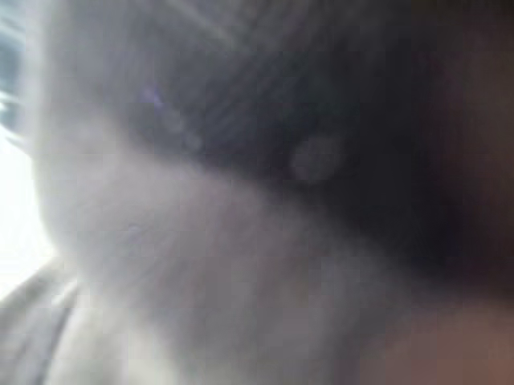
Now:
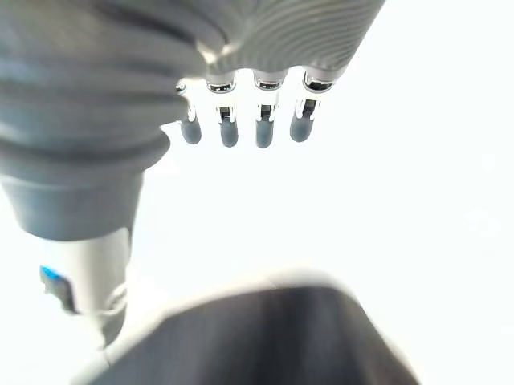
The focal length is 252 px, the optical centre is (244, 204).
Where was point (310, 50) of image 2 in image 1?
moved
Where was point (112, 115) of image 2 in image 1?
moved
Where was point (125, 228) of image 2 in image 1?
moved
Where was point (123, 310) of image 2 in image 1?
moved
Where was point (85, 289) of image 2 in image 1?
moved
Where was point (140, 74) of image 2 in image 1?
moved
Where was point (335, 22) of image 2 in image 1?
moved
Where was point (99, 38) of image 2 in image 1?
moved
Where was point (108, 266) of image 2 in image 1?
moved
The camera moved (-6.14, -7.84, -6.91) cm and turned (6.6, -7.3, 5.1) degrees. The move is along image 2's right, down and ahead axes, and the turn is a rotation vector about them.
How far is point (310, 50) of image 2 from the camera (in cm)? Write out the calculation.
Match in image 1: it moved, so can't triangulate
Depth ≈ 7.5 cm
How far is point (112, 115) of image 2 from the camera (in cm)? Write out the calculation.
Match in image 1: it moved, so can't triangulate
Depth ≈ 5.0 cm
